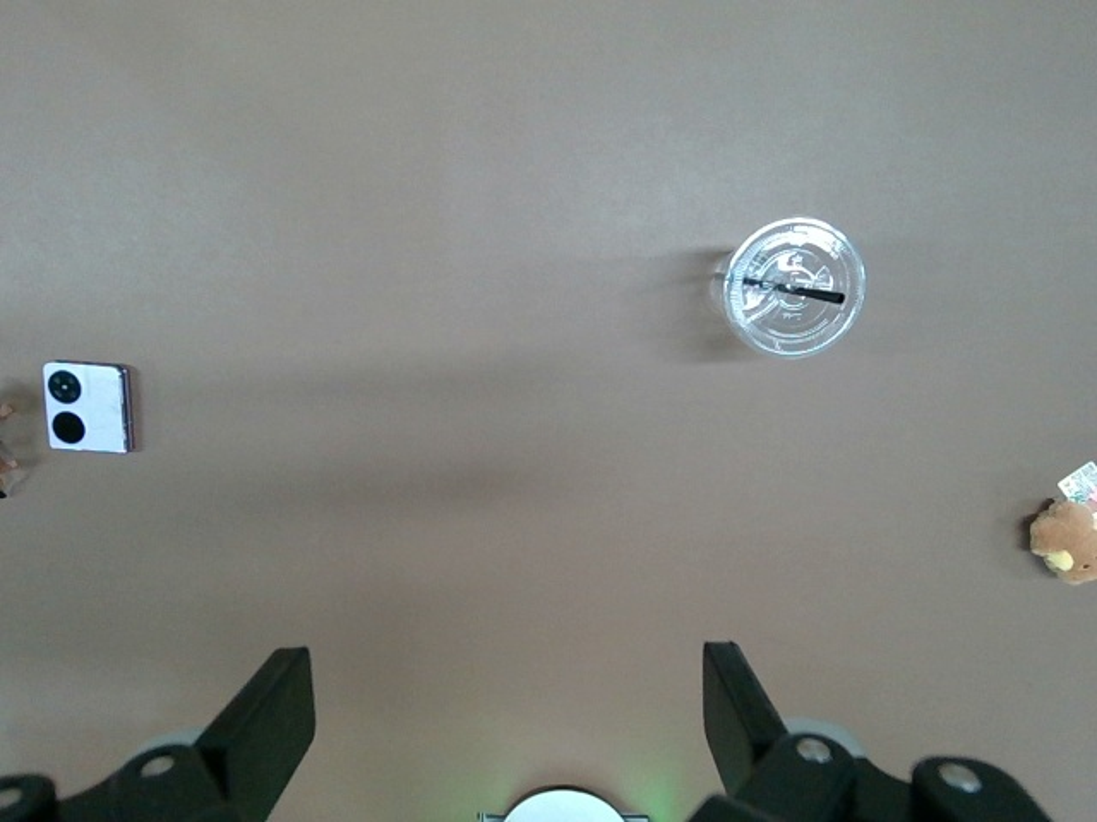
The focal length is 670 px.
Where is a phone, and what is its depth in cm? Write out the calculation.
Location: (89, 410)
Opposite edges: (89, 363), (89, 451)
Apparent span = 451 - 363 = 88 px
True span ≈ 8.5 cm
Depth = focal length · true span / apparent span = 670 · 8.5 / 88 = 64.7 cm
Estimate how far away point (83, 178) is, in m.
0.598
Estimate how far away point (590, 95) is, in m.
0.570
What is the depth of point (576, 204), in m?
0.589
